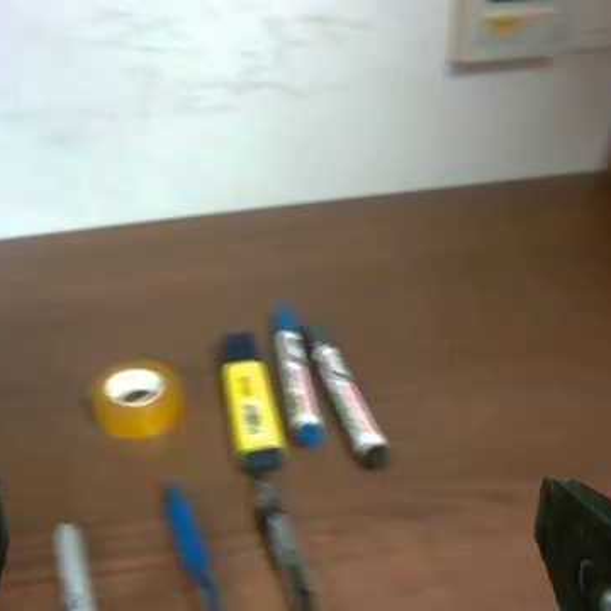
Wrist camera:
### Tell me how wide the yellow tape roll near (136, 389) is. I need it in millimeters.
54 millimeters

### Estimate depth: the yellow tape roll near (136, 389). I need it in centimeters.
36 centimeters

